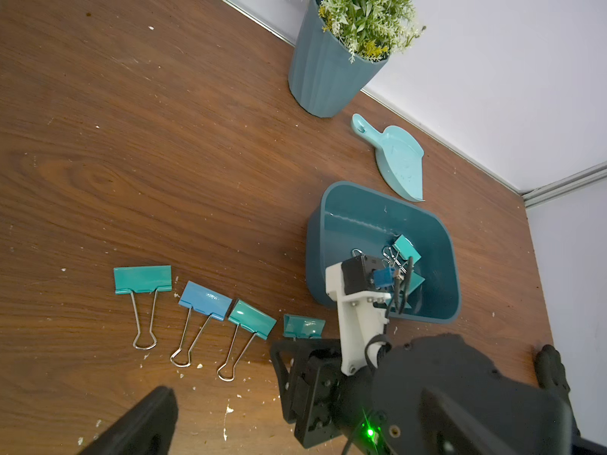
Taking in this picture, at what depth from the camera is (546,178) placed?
0.757 meters

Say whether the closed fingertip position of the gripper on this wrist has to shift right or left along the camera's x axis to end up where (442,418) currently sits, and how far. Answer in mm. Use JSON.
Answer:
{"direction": "right", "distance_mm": 45}

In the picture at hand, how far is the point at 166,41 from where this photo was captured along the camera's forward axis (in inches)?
14.84

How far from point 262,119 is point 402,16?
22.4 centimetres

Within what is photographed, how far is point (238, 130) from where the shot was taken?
1.261 ft

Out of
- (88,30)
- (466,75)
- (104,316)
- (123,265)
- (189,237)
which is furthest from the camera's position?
(466,75)

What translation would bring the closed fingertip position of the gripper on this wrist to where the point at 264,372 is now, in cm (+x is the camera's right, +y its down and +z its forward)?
(-4.1, 10.4, 19.7)

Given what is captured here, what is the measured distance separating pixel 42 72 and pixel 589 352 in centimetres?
110.1

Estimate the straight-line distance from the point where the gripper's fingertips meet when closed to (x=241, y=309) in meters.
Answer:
0.210

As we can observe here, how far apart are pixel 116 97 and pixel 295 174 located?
24.9 cm

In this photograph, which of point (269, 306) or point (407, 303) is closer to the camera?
point (269, 306)

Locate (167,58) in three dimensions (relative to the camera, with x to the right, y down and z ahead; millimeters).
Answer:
(-194, -225, 368)

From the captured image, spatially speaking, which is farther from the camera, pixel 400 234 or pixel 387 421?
pixel 400 234

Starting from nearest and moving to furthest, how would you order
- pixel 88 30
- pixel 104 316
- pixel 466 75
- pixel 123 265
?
pixel 104 316, pixel 123 265, pixel 88 30, pixel 466 75

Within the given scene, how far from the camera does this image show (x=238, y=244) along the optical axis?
326mm

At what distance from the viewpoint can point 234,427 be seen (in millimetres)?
257

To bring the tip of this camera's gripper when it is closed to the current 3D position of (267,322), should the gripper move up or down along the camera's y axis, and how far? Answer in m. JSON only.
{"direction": "down", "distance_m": 0.050}

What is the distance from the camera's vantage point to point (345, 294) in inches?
9.10

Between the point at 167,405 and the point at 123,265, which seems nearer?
the point at 167,405

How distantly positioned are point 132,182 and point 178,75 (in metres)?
0.173

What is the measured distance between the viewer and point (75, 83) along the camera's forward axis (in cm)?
29.8

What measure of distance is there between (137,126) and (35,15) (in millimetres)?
162

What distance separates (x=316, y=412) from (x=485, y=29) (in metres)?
0.632

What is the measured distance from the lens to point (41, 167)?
0.254m

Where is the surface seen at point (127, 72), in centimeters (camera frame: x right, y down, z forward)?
(-23.0, -18.7, 33.3)

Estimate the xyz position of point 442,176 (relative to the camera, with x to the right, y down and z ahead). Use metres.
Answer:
(0.321, -0.109, 0.615)

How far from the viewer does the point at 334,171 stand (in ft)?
1.478
